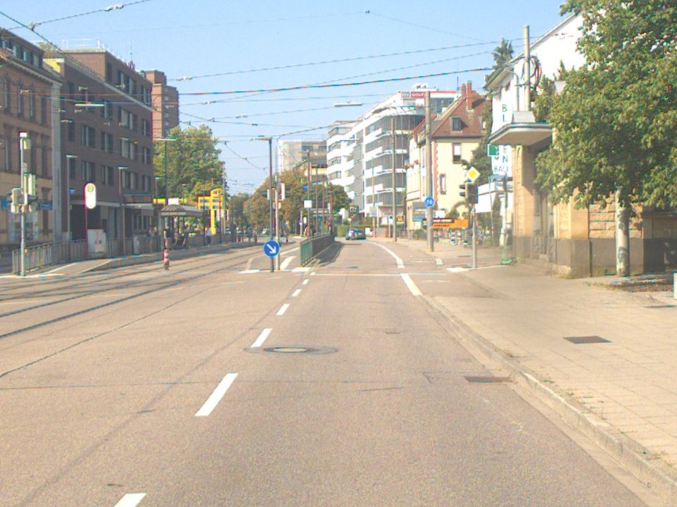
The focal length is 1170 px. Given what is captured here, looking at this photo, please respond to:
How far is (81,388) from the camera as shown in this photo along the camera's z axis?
1231 cm

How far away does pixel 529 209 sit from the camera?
41.5m

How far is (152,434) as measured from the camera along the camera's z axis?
938 centimetres

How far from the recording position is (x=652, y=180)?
25339 mm

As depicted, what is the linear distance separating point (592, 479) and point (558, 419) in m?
2.68

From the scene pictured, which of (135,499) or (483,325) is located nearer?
(135,499)

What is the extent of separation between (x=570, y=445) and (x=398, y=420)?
1.71 metres

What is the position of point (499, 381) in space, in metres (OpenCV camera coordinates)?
(1.75, 1.32, 12.70)

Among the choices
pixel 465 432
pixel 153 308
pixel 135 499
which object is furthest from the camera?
pixel 153 308

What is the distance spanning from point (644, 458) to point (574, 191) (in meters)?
25.4

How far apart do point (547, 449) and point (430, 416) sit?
1679 mm

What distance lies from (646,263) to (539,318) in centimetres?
1407

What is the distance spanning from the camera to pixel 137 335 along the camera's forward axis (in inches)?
730

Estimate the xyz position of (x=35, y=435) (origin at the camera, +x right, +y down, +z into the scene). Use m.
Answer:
(-2.41, 1.38, 9.51)

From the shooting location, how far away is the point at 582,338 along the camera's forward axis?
15853 millimetres

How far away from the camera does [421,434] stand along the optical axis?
9286mm

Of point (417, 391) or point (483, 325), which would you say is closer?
point (417, 391)

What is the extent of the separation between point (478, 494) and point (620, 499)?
839mm

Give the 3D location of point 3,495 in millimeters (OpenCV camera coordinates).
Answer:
(-2023, 1395, 7243)

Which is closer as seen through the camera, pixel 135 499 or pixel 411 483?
pixel 135 499

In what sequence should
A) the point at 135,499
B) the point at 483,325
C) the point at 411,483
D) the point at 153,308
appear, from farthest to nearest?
the point at 153,308
the point at 483,325
the point at 411,483
the point at 135,499

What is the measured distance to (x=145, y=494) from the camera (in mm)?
7060

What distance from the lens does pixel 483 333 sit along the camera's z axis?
56.2 ft
